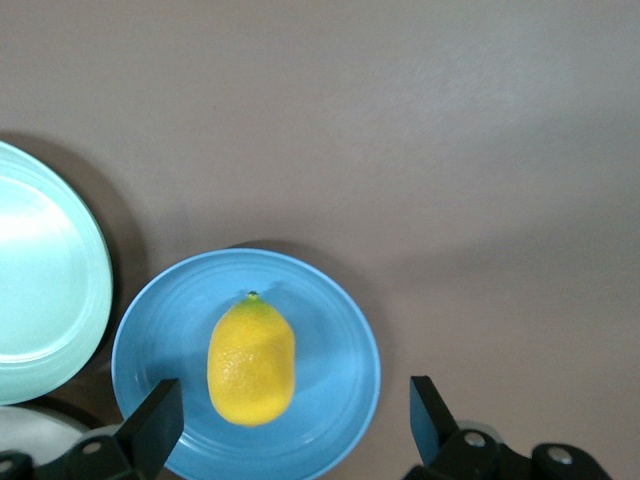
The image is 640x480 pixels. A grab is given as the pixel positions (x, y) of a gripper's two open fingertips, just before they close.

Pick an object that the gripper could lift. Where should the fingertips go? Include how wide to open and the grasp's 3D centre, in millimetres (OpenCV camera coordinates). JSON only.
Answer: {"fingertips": [[199, 353], [309, 351]], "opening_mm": 77, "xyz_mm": [-47, 77, 269]}

